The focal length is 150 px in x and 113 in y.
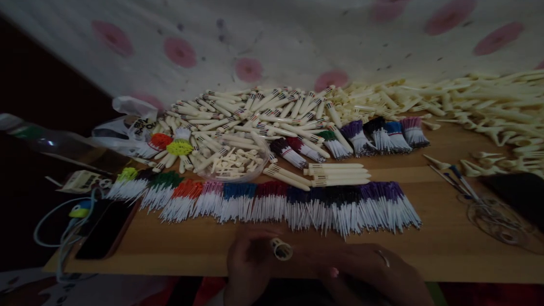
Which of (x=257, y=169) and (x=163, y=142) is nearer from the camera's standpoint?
(x=257, y=169)

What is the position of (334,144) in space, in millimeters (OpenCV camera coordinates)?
(148, -24, 380)

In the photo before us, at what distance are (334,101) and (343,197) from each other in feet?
1.25

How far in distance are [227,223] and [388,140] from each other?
1.389 ft

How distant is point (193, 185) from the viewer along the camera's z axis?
1.161 feet

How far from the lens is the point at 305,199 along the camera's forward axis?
12.30 inches

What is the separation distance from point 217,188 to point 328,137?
0.32 m

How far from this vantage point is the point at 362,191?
0.31m

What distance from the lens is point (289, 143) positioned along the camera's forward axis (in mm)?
396

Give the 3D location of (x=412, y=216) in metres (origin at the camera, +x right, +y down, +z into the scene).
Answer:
(0.246, 0.150, 0.275)

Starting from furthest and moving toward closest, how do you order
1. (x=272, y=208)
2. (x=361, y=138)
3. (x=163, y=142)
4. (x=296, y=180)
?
(x=163, y=142) → (x=361, y=138) → (x=296, y=180) → (x=272, y=208)

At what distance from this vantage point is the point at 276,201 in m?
0.31

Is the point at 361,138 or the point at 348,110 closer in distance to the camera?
the point at 361,138

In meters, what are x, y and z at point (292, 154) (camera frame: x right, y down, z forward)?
(0.046, 0.007, 0.365)

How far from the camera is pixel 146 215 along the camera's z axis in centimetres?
32.4

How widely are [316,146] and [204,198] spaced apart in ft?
1.03

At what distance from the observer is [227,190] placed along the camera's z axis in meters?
0.34

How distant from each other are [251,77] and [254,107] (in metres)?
0.12

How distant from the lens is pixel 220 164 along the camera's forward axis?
369mm

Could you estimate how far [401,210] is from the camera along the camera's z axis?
0.28 m

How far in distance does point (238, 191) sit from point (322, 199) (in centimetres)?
18.2

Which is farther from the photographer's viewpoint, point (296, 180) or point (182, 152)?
point (182, 152)

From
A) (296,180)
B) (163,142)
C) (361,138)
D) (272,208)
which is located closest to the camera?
(272,208)
